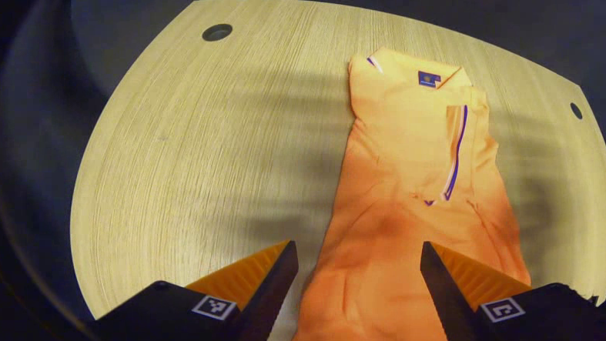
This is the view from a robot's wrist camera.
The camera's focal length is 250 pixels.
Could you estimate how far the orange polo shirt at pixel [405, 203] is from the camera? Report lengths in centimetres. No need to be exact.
25 centimetres
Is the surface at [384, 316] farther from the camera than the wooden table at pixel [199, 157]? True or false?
false
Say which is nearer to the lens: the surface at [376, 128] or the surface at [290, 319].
the surface at [290, 319]
